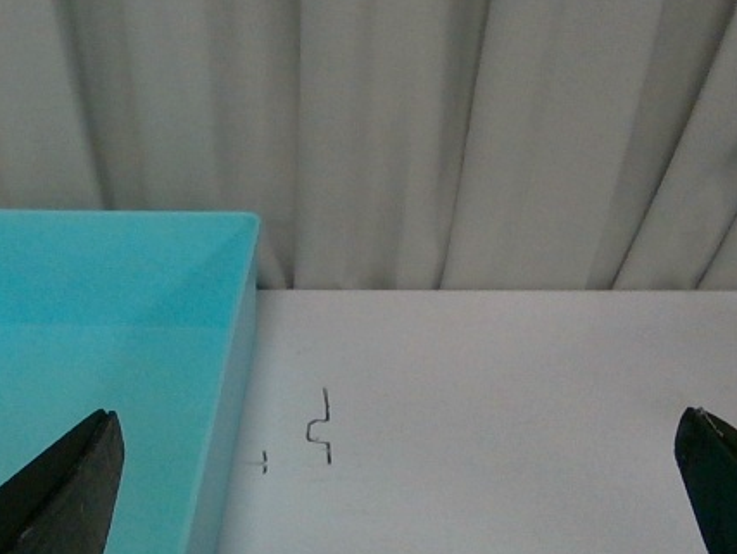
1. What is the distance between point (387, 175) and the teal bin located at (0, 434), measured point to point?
Straight line: 32.9 centimetres.
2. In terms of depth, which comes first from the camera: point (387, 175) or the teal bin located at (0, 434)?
Should be the teal bin located at (0, 434).
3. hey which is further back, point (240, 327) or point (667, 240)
Point (667, 240), it's more distant.
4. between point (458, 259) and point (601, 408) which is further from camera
I think point (458, 259).
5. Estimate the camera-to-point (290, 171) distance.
53.5 centimetres.
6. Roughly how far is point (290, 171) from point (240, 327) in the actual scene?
Just about 16.1 centimetres.
